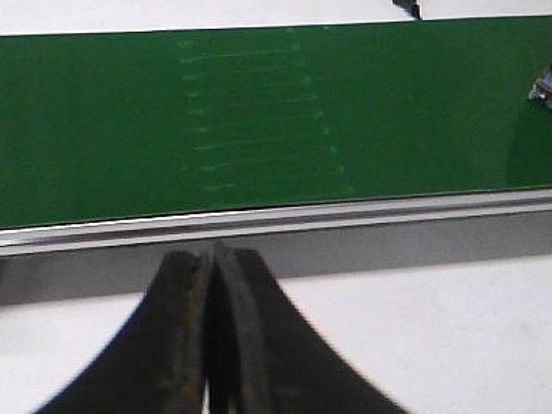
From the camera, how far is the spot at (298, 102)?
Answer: 422 mm
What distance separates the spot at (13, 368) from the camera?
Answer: 373 mm
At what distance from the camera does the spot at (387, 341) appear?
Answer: 416 mm
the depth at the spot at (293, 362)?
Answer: 81 mm
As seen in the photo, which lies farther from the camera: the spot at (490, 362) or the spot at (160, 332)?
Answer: the spot at (490, 362)
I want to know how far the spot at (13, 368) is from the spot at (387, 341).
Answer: 205 mm
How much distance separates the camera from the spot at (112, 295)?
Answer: 407 mm
